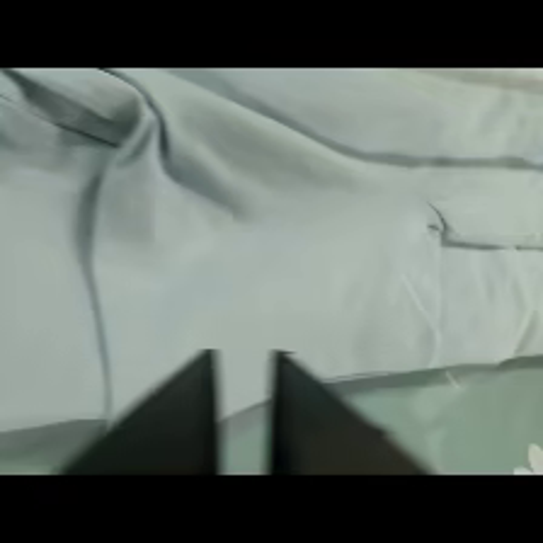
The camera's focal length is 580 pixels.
Question: Looking at this photo, what's the depth of point 396,214?
Answer: 32 centimetres

Question: When you look at this picture and think about how far things are from the camera, which would you say is nearer, point 64,115 or point 536,304?
Answer: point 64,115

Question: From this vantage point, how far off is point 495,340?
Answer: 37 centimetres

Question: How far into the scene is point 95,124, counting from the camera?
Answer: 24 centimetres

Question: What is the depth value of point 180,246?
Answer: 26 centimetres

Question: How far is point 425,168 located from point 180,246?
Answer: 15 centimetres

